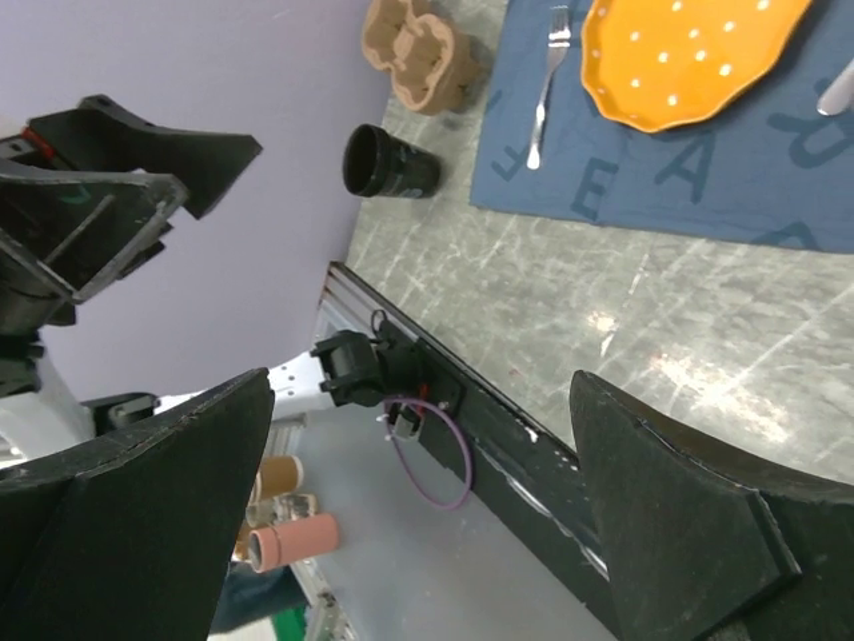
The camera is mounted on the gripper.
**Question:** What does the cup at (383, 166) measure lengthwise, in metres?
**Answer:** 0.126 m

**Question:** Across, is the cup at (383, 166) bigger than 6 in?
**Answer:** No

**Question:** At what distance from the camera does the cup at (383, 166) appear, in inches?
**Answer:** 25.1 in

